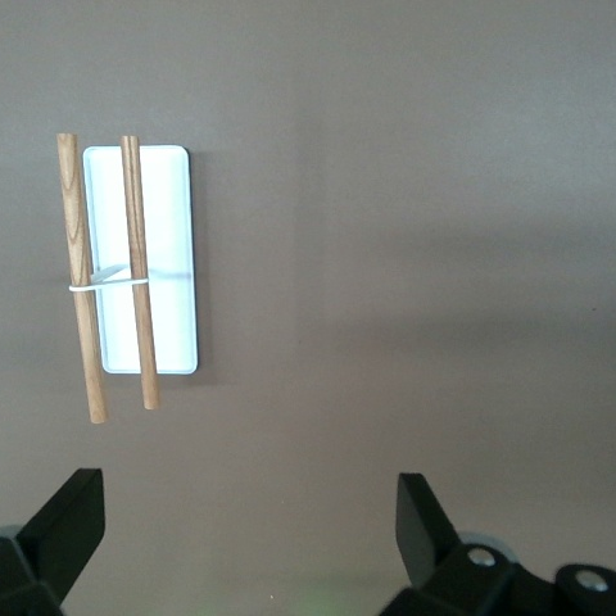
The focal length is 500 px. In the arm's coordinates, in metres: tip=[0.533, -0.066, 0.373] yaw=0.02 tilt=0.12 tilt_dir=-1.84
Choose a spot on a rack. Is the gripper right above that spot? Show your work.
Rack: at (161, 263)
Going straight down, the gripper lands at: (284, 302)
Offset right in the image ≈ -0.128 m
Offset up in the image ≈ 0.045 m
Image right, in the arm's axes = (cos(yaw), sin(yaw)) = (cos(0.02), sin(0.02)) = (1.000, 0.020)
Image up, in the arm's axes = (-sin(yaw), cos(yaw)) = (-0.020, 1.000)
Move = offset right × image right + offset up × image up = -0.128 × (1.000, 0.020) + 0.045 × (-0.020, 1.000) = (-0.129, 0.042) m
Goal = tip + move = (0.533, -0.066) + (-0.129, 0.042) = (0.404, -0.024) m
Length of the move = √((-0.129)² + 0.042²) = 0.136 m
Lined up (within 0.02 m)? 0.136 ≥ 0.02, so no
